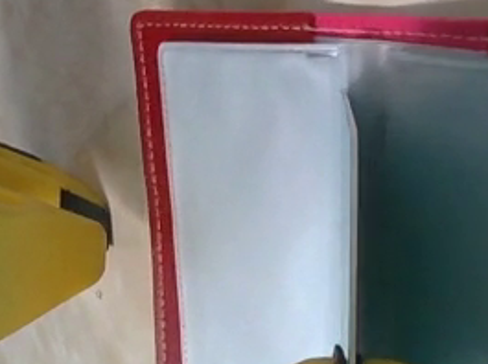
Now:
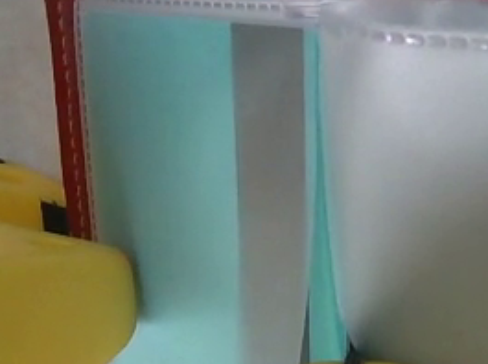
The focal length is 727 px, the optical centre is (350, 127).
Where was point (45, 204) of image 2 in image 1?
[63, 190]
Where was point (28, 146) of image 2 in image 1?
[57, 163]
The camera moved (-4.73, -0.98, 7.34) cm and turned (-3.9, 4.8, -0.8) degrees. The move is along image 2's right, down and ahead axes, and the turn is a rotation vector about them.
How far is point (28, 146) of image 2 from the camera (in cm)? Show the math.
In image 1: (57, 163)
Lens distortion: small
With the camera's turn undone = (57, 163) rotated by (3.9, -4.8, 0.8) degrees = (-16, 109)
Disparity in x = -16 − 28 = -44 px
Pixels from centre = -16 − 350 = -366 px
Depth = (focal length × move right − pixels from centre × move ahead) ÷ disparity = (727 × (-4.73) − (-366) × 7.34) ÷ (-44) = (-3438.71 − (-2686.44)) ÷ (-44) = -752.27 ÷ (-44) = 17.1 cm
